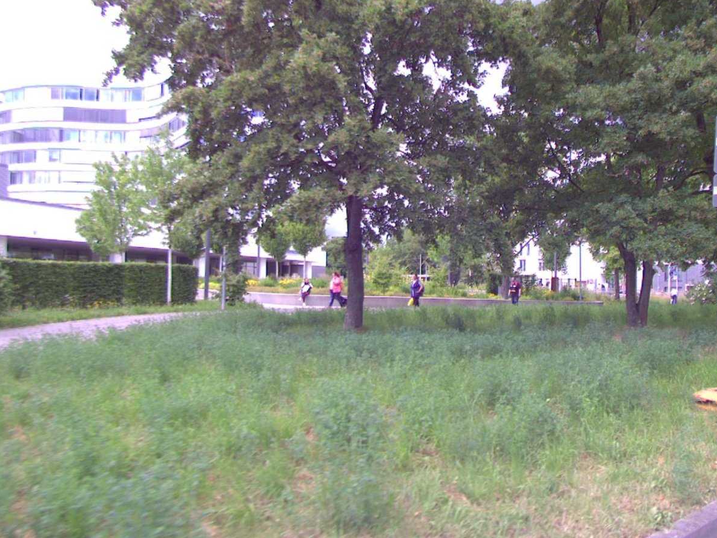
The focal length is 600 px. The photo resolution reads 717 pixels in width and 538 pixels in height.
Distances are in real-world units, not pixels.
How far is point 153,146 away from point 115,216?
6264mm

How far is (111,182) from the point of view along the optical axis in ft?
89.9

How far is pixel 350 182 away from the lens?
922cm

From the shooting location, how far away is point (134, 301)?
22.7 m

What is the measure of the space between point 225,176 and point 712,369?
8.13 metres

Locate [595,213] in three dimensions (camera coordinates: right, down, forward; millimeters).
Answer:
(4787, -1076, 11756)

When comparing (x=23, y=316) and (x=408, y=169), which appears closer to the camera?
(x=408, y=169)

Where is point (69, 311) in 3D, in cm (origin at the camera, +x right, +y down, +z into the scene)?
(-813, 116, 1776)

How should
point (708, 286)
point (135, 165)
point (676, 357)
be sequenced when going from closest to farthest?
point (676, 357) → point (135, 165) → point (708, 286)

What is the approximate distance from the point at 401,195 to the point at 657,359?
14.5ft

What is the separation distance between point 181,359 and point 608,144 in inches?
313

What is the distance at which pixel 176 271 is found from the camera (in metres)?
24.5

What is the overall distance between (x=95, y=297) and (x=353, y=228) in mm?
12062

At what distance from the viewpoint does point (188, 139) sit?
1237cm

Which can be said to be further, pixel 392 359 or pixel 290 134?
pixel 290 134

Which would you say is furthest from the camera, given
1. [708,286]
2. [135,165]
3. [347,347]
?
[708,286]

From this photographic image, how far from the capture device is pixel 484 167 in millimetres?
11880

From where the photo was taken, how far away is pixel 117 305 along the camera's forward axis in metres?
22.0

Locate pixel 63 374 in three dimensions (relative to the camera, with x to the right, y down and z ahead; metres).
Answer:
(-3.38, 1.17, 7.26)

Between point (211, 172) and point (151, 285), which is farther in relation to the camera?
point (151, 285)

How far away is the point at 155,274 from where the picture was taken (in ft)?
77.2

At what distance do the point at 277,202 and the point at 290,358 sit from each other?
214 cm

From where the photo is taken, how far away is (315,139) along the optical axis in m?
9.29
